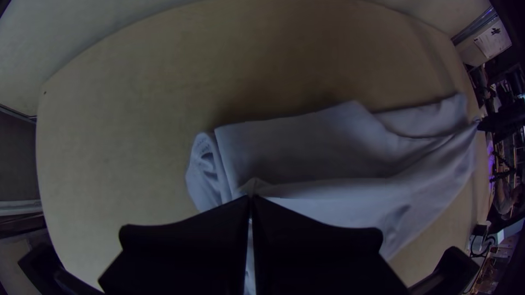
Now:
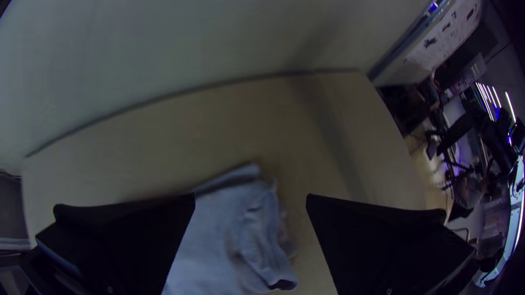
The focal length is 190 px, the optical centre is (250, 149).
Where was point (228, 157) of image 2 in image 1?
[390, 79]
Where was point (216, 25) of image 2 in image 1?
out of view
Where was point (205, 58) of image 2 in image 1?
out of view
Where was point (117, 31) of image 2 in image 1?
out of view
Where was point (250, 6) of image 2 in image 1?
out of view
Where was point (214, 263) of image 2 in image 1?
[384, 218]
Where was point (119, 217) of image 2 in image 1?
on the gripper
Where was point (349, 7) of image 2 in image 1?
out of view
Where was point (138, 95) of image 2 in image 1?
out of view
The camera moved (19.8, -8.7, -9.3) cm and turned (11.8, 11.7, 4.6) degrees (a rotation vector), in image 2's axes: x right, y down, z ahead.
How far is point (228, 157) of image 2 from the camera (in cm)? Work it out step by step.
Match in image 1: (390, 79)
Lens distortion: too large to triangulate
Depth ≈ 36.5 cm
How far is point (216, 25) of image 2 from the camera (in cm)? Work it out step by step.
Match in image 1: out of view, so can't triangulate
Depth ≈ 28.0 cm
